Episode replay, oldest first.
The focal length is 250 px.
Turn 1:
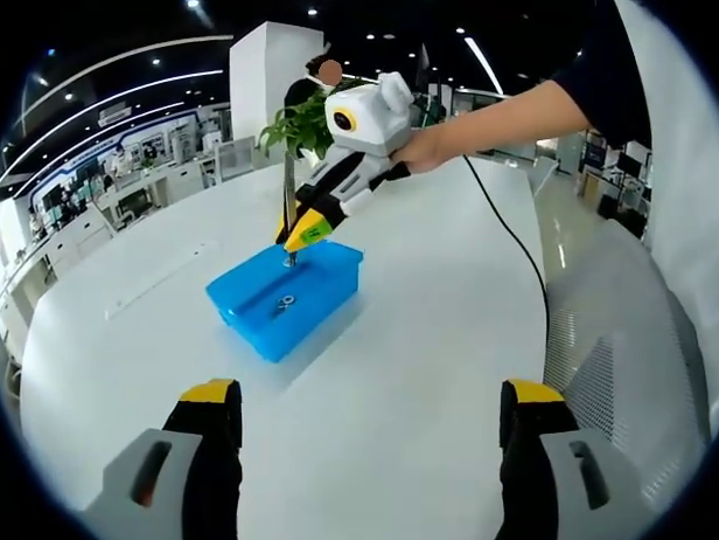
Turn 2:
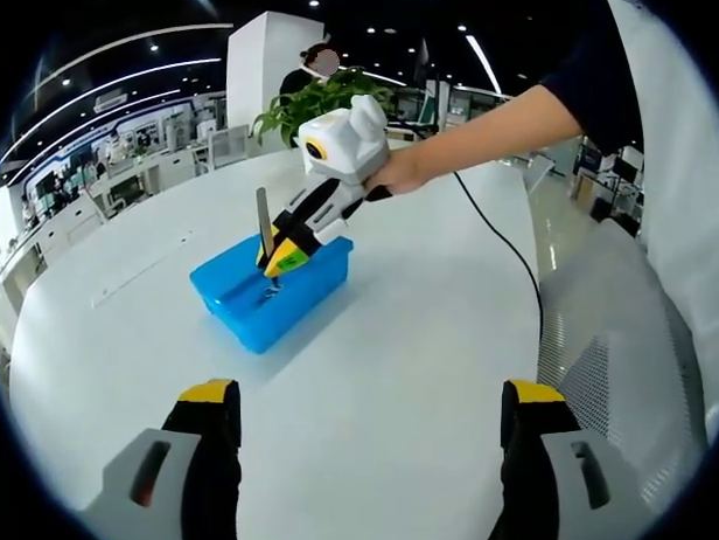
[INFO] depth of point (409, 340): 0.240 m
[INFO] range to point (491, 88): 3.777 m
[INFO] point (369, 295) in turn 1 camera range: 0.319 m
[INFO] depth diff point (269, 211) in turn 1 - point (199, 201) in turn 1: -0.154 m
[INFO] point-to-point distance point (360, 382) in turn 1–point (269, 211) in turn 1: 0.503 m
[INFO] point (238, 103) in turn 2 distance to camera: 2.551 m
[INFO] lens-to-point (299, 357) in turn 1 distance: 0.239 m
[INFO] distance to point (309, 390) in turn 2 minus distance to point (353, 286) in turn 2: -0.113 m
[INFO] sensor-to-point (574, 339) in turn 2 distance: 0.202 m
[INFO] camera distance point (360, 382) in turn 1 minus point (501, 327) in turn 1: -0.044 m
